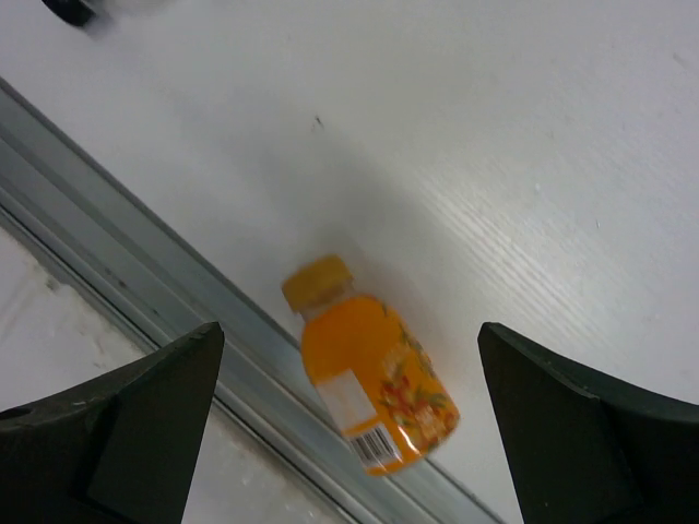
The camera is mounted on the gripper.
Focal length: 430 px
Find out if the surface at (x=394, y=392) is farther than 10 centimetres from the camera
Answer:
Yes
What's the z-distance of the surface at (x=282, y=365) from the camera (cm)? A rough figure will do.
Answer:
Approximately 29 centimetres
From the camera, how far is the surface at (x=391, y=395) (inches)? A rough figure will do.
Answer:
Approximately 8 inches
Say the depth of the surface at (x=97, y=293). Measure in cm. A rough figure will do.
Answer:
Approximately 30 centimetres
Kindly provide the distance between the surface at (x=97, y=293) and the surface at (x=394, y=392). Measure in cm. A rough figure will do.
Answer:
Approximately 23 centimetres
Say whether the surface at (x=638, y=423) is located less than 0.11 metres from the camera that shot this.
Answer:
Yes
